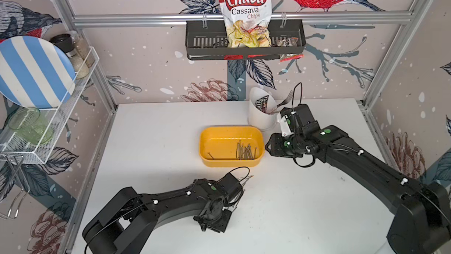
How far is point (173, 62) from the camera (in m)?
1.13
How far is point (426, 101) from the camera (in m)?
0.93
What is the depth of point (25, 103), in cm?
71.8
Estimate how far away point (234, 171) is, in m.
0.76
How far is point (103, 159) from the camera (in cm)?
106.1
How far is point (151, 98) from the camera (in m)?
1.26
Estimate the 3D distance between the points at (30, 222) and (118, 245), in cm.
52.7
